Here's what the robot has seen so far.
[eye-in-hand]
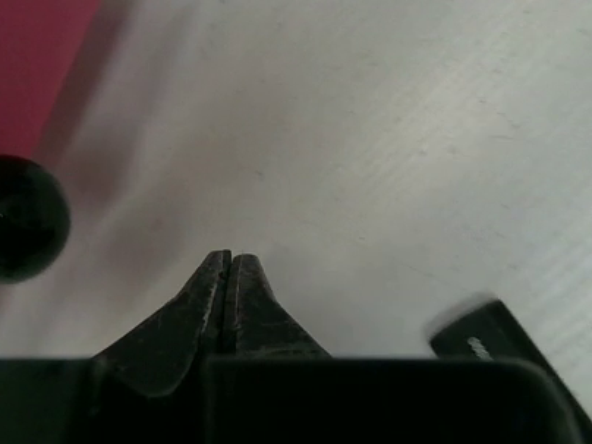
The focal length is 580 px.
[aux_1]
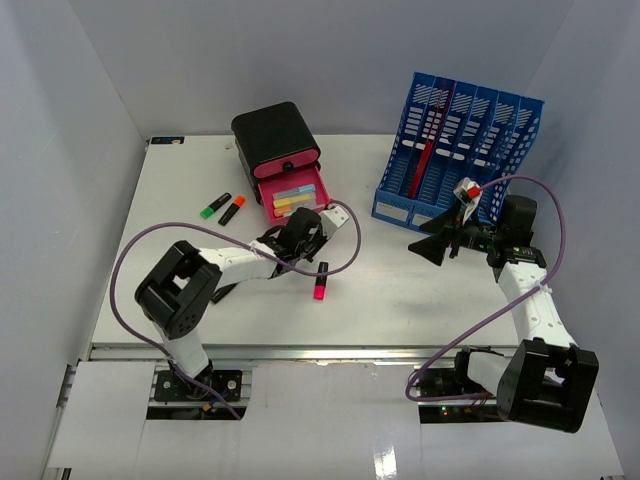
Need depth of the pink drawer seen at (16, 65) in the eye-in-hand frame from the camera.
125 millimetres

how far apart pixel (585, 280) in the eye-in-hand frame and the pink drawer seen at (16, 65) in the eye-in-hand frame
157 millimetres

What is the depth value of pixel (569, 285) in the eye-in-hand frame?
165 millimetres

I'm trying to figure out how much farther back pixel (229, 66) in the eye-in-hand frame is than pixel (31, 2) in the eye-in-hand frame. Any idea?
66 millimetres

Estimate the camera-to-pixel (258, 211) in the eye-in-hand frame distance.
186 millimetres

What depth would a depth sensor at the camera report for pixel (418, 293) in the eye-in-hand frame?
175 millimetres

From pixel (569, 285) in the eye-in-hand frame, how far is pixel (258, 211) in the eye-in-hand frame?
93 millimetres

